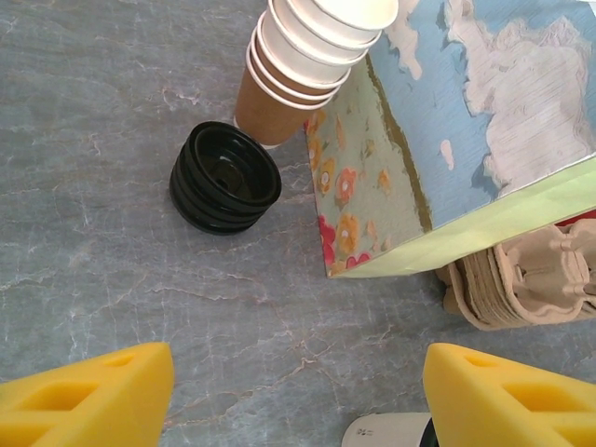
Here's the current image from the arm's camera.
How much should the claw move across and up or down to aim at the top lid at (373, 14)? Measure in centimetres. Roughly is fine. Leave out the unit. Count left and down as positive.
[-5, -9]

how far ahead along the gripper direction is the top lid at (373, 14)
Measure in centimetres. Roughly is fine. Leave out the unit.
22

